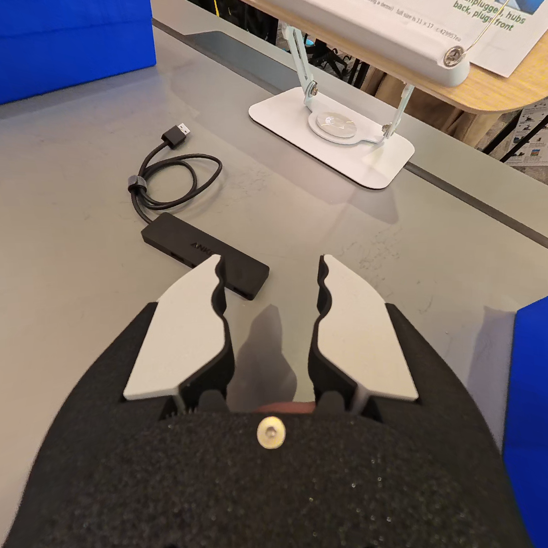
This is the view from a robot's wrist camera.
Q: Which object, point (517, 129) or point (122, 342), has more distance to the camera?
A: point (517, 129)
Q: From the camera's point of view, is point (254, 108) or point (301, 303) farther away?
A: point (254, 108)
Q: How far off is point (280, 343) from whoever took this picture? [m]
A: 0.172 m
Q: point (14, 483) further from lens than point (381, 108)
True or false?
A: false
